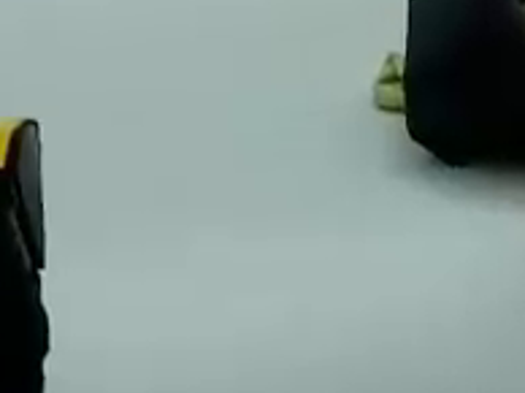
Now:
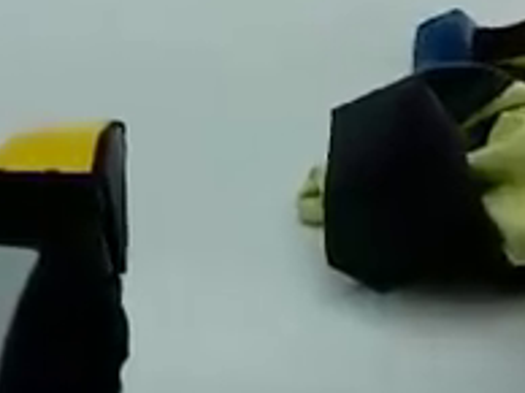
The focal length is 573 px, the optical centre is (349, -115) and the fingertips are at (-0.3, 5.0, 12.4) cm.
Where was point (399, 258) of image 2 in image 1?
[474, 129]
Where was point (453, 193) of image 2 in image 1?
[522, 70]
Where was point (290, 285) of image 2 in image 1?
[365, 169]
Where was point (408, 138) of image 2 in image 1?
[479, 18]
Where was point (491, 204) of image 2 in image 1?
out of view
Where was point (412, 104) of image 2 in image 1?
out of view
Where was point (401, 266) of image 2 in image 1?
[475, 143]
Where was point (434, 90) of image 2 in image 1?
out of view
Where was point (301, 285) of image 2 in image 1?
[377, 168]
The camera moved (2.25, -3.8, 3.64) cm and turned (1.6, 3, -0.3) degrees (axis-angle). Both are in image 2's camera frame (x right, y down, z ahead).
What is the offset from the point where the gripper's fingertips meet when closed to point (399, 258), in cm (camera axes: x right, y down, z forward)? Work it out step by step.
Same point in image 1: (474, 129)
Lens distortion: too large to triangulate
Depth: about 20.0 cm
Right of the camera: about 2.0 cm
Down from the camera: about 15.5 cm
From the fingertips = (right, down, depth) - fingertips = (2.0, 15.5, 20.0) - (-0.3, 5.0, 12.4) = (2.3, 10.5, 7.6) cm
If I closed now, would that point be between the fingertips? no
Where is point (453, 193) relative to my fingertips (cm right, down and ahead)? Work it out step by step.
Same point in image 1: (522, 70)
Lens distortion: too large to triangulate
Depth: about 20.3 cm
Right of the camera: about 4.1 cm
Down from the camera: about 12.3 cm
From the fingertips = (right, down, depth) - fingertips = (4.1, 12.3, 20.3) - (-0.3, 5.0, 12.4) = (4.4, 7.3, 7.9) cm
If I closed now, would that point be between the fingertips? no
